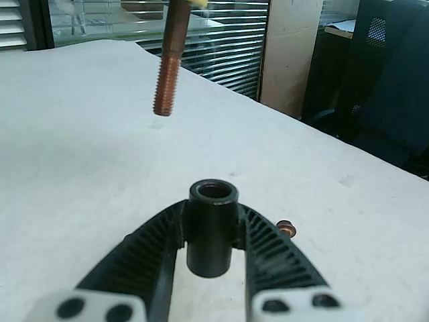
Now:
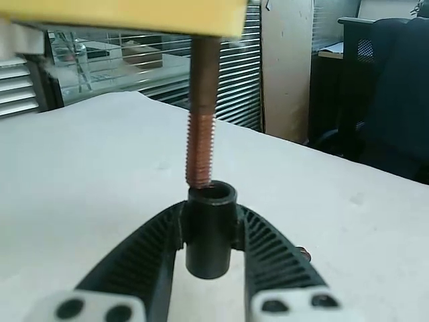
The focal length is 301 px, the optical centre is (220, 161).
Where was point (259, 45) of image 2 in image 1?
[267, 10]
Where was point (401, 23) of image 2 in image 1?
[420, 6]
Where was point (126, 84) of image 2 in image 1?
[122, 33]
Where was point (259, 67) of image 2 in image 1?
[264, 34]
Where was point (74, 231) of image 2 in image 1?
[57, 179]
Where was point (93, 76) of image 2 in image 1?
[88, 18]
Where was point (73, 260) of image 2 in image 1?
[55, 209]
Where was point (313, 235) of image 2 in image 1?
[300, 212]
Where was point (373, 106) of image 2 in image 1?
[377, 90]
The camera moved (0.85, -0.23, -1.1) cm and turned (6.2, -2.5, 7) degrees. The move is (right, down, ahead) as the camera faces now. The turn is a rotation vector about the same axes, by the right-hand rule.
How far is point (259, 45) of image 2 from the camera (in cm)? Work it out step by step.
Same point in image 1: (267, 10)
Lens distortion: small
Without the rotation = (267, 10) rotated by (-6.2, 2.5, -7) degrees = (262, 43)
Disparity in x = 262 − 259 = 3 px, too small to triangulate
Depth by eye ≈ 132.5 cm
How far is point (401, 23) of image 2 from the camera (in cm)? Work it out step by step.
Same point in image 1: (420, 6)
Lens distortion: small
Without the rotation = (420, 6) rotated by (-6.2, 2.5, -7) degrees = (410, 19)
Disparity in x = 410 − 401 = 9 px, too small to triangulate
Depth by eye ≈ 44.5 cm
